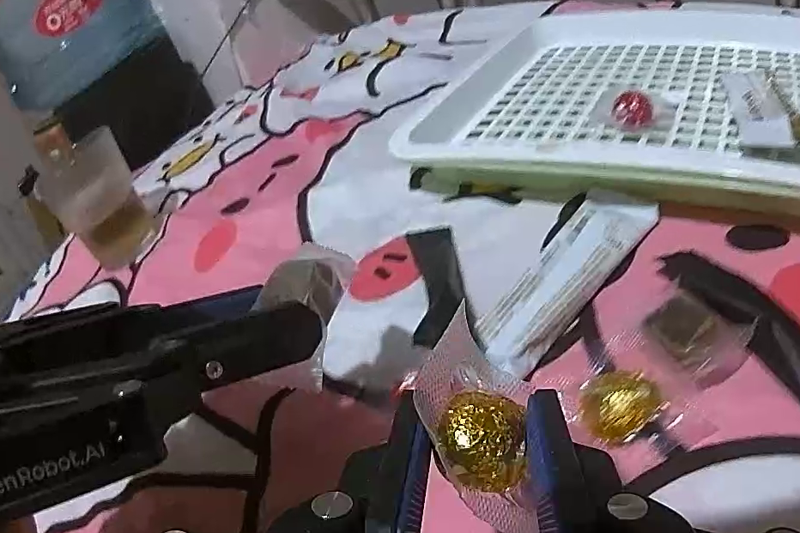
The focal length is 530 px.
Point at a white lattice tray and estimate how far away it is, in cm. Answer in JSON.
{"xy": [521, 112], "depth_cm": 36.0}
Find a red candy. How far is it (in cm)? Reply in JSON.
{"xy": [631, 108], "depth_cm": 29.1}
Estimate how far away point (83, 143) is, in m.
0.358
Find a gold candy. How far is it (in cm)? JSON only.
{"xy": [483, 426], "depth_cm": 11.4}
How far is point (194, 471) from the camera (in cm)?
21.2
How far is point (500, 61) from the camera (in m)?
0.408
